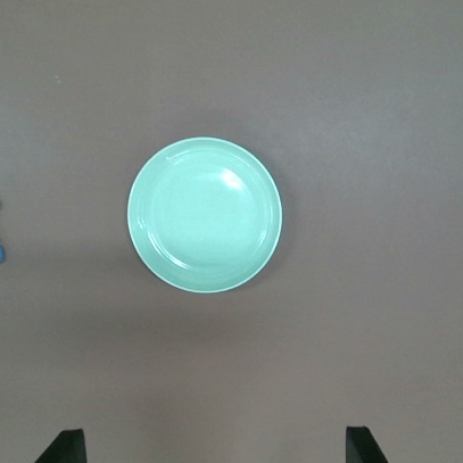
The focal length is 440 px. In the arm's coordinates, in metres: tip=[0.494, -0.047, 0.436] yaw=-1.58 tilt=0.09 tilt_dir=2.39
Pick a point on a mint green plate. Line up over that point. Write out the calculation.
Mint green plate: pixel (205, 215)
Where the gripper would land: (252, 261)
Gap right in the image ~ -0.063 m
Gap up in the image ~ 0.060 m
Image right, in the arm's axes = (cos(yaw), sin(yaw)) = (cos(-1.58), sin(-1.58)) = (-0.009, -1.000)
Image up, in the arm's axes = (-sin(yaw), cos(yaw)) = (1.000, -0.009)
Move = gap right * image right + gap up * image up = -0.063 * (-0.009, -1.000) + 0.060 * (1.000, -0.009) = (0.061, 0.062) m
Goal = tip + move = (0.494, -0.047) + (0.061, 0.062) = (0.555, 0.015) m
Length of the move = sqrt(0.061**2 + 0.062**2) = 0.087 m
Lined up before the move (within 0.02 m)? 0.087 >= 0.02, so no
